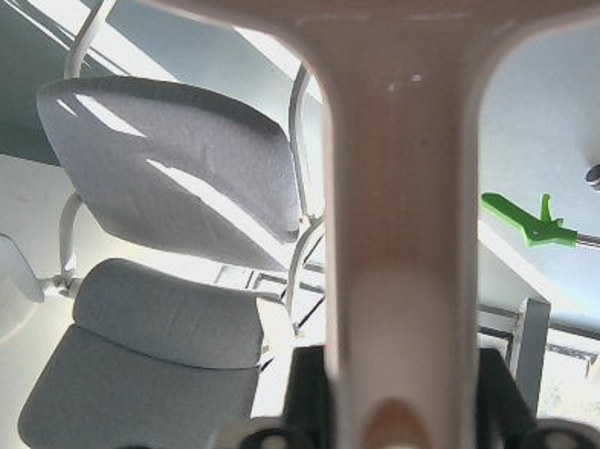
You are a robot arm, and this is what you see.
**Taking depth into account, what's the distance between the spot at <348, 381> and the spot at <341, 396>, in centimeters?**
~0.3 cm

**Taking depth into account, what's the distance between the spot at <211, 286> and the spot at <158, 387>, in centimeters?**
~19.4 cm

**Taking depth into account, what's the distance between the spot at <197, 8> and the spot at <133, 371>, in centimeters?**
~115.8 cm

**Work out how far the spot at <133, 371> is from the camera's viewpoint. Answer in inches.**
Looks like 48.4 in.

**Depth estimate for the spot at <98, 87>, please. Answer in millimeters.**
About 1094 mm from the camera.

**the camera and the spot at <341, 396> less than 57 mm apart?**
No.

